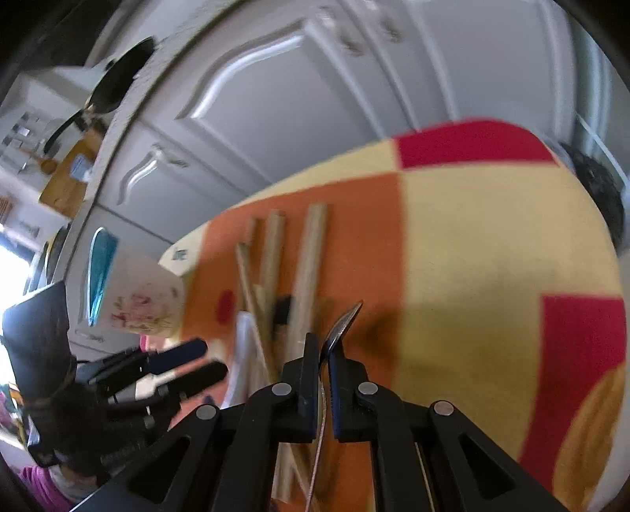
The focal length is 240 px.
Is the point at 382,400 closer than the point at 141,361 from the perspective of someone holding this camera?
Yes

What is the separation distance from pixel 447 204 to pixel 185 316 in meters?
0.299

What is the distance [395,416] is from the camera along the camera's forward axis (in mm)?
63

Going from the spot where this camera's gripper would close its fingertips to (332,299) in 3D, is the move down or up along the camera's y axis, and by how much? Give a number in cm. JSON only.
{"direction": "up", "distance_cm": 2.3}

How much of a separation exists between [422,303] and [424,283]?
0.012 meters

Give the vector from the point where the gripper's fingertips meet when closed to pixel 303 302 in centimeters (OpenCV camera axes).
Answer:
(-1.1, -2.0, 4.1)

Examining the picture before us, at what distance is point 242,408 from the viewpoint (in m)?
0.072

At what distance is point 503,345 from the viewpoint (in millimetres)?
95

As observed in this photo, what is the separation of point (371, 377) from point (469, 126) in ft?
0.678

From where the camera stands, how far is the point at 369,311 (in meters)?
0.146

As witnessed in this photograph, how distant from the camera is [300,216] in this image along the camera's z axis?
20.8 centimetres

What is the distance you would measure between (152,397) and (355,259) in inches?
6.26

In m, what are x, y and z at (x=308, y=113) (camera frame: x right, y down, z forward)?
(-0.016, -0.314, 0.381)

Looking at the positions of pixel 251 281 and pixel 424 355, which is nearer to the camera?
pixel 424 355

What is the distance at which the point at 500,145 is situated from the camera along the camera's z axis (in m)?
0.122

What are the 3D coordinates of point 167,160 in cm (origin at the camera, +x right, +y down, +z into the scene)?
(-35.9, -28.5, 45.0)

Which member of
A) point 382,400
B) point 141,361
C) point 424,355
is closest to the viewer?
point 382,400

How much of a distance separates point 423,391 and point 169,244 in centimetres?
98.3

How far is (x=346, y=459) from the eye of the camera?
11.7cm

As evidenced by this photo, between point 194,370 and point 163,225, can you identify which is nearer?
point 194,370

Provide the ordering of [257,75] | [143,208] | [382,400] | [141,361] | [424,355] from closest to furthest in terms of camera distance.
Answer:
[382,400] < [424,355] < [141,361] < [257,75] < [143,208]

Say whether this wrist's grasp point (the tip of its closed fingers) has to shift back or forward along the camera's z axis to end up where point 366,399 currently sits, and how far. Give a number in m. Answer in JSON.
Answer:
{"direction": "back", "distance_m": 0.058}

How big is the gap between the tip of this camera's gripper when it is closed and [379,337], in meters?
0.036

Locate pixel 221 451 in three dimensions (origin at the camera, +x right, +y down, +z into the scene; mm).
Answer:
(-29, 53, 57)

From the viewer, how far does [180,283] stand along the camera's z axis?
29.2 cm

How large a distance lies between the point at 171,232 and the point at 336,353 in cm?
88.0

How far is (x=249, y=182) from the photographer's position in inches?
22.24
